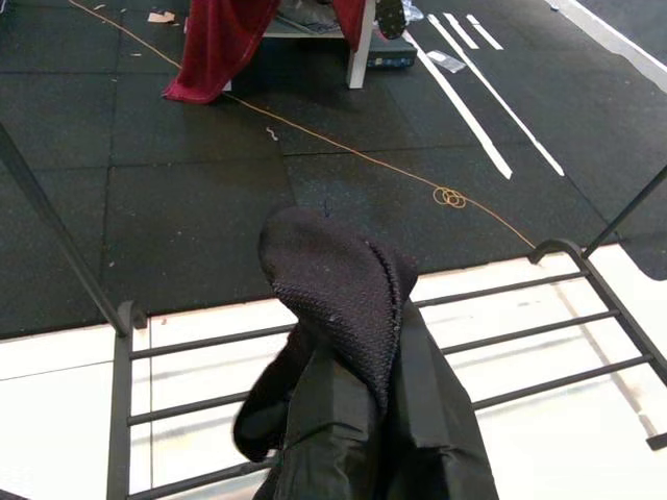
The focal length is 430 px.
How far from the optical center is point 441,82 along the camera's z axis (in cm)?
148.9

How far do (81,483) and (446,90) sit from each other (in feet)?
4.75

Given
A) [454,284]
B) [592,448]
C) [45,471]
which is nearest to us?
[45,471]

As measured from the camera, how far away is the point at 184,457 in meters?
0.66

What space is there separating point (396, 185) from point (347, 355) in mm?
1086

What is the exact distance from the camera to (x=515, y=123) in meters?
1.42

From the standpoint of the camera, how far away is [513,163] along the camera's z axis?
128.3 centimetres

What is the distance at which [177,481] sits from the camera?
61.6 centimetres

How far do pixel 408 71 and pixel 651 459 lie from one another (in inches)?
50.82

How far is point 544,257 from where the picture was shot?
3.520 ft

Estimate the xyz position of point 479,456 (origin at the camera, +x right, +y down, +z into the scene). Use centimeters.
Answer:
(2.1, 3.1, 6.3)

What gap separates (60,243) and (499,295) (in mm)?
851

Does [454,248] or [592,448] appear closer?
[592,448]

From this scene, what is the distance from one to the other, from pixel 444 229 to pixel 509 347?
0.32 m

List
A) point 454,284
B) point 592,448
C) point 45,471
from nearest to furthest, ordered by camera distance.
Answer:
1. point 45,471
2. point 592,448
3. point 454,284

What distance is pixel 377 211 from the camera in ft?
3.46

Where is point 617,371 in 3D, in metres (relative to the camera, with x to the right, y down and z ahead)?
(0.596, 0.259, 0.898)

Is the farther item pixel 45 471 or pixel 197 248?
pixel 197 248

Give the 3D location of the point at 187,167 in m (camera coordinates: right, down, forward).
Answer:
(-0.371, -0.204, 1.036)

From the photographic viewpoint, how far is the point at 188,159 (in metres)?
1.05

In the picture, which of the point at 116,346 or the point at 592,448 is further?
the point at 592,448

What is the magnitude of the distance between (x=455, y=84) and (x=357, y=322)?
5.263 feet

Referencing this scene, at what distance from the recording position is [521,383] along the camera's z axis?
84.2 centimetres
